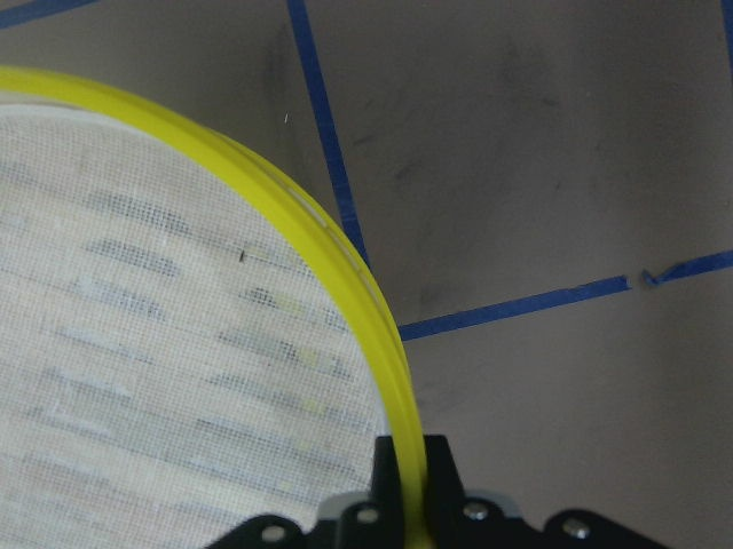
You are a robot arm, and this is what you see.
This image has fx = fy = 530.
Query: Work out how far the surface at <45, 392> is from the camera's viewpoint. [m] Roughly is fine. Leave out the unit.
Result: 0.22
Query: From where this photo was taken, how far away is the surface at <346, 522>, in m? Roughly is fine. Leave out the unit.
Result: 0.11
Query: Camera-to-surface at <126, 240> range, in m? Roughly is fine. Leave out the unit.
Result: 0.20
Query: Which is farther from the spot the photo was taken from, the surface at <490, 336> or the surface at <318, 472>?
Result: surface at <490, 336>
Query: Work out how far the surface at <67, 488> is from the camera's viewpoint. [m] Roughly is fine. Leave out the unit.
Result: 0.22
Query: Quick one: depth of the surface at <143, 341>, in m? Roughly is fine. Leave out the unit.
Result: 0.21
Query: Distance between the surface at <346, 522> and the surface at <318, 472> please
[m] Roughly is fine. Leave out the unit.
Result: 0.09
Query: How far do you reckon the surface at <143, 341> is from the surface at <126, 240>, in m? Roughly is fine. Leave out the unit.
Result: 0.04
